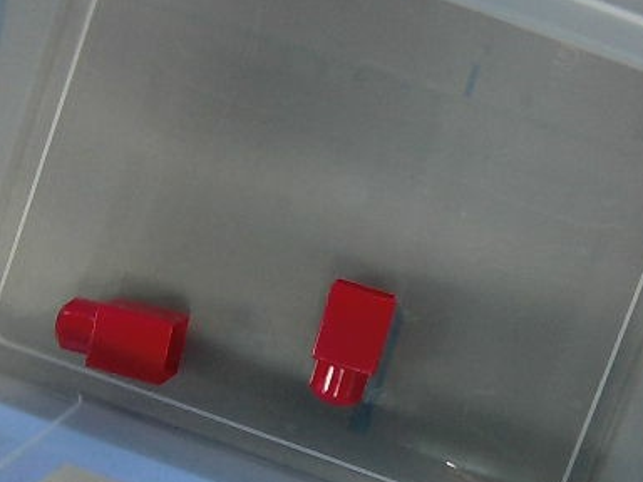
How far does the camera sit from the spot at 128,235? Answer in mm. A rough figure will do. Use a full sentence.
The spot at 128,235 lies at roughly 402 millimetres from the camera.
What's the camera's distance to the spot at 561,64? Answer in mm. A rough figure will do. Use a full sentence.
Looking through the camera, the spot at 561,64 is about 383 millimetres away.
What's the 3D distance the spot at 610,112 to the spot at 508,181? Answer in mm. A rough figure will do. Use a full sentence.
The vector from the spot at 610,112 to the spot at 508,181 has a length of 61 millimetres.
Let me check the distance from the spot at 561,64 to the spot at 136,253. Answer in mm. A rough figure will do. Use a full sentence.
The real-world distance between the spot at 561,64 and the spot at 136,253 is approximately 234 millimetres.
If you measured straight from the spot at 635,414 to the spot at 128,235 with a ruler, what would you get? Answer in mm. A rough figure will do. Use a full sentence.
A straight line from the spot at 635,414 to the spot at 128,235 would be 273 millimetres long.
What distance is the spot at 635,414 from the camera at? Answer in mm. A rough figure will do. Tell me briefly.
The camera depth at the spot at 635,414 is 378 millimetres.
